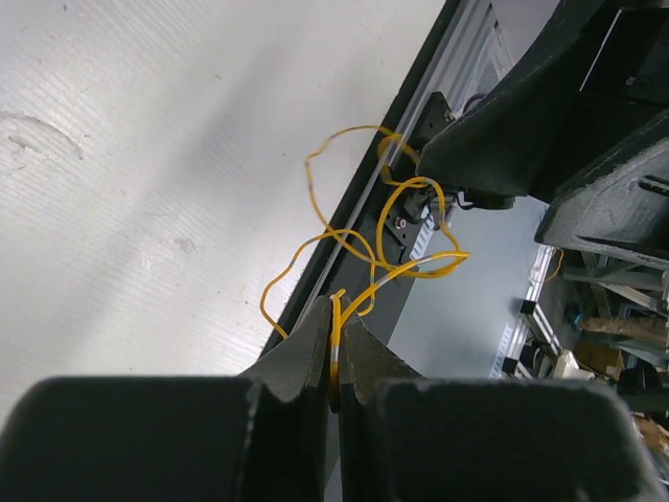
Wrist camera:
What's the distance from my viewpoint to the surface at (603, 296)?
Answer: around 423.0 cm
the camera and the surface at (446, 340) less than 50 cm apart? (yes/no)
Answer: no
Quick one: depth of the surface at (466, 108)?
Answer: around 58.9 cm
